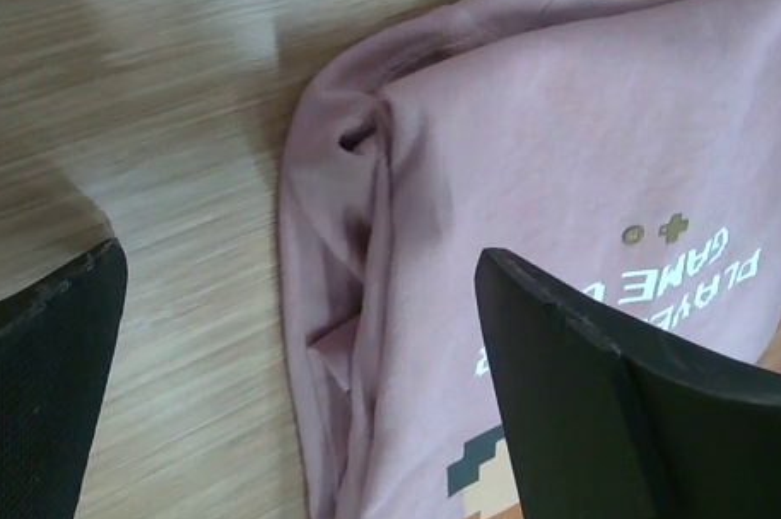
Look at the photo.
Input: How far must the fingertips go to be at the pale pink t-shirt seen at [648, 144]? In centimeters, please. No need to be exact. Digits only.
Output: 11
